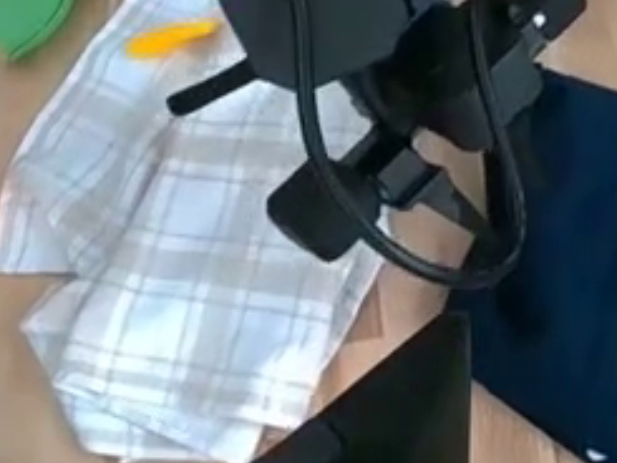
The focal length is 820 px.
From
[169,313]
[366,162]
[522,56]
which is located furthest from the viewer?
[169,313]

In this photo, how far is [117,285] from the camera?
1.784 feet

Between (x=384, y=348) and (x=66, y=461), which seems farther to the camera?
(x=66, y=461)

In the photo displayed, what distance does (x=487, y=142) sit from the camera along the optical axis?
349 mm

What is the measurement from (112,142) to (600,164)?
1.102 ft

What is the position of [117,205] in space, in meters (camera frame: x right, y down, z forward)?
(-0.121, -0.018, 0.581)

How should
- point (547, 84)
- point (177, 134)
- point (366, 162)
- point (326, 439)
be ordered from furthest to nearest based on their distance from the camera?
point (177, 134) → point (547, 84) → point (366, 162) → point (326, 439)

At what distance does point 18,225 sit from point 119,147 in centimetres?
8.4

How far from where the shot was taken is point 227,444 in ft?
1.611

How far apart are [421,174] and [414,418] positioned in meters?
0.318

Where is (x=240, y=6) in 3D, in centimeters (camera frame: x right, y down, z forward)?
(-2.2, -7.8, 29.2)

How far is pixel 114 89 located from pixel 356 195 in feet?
1.012

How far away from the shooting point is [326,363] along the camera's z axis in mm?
500

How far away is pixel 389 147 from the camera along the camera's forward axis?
1.265 ft

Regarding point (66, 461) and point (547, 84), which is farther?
point (66, 461)

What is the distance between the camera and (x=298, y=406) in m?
0.484

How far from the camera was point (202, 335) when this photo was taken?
52.3cm

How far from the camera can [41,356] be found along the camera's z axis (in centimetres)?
55.4

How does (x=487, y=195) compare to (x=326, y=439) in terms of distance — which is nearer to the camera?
(x=326, y=439)

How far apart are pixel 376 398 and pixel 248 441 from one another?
42.6cm

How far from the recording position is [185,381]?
518 mm

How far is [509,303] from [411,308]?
0.234 feet

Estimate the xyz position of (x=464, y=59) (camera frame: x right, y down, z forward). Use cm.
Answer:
(6.4, -7.1, 33.0)
